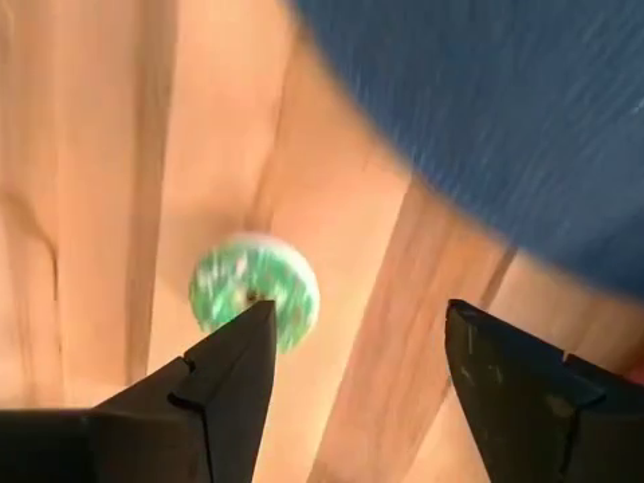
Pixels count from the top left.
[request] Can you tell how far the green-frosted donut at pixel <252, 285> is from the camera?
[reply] 141 millimeters
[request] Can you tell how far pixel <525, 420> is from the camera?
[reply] 70 millimeters
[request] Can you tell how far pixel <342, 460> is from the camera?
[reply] 196 millimeters
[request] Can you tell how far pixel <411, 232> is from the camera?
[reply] 150 millimeters
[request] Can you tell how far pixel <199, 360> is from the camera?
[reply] 73 millimeters
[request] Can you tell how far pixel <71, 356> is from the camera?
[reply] 192 millimeters
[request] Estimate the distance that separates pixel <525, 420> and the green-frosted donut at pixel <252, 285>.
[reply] 91 millimeters
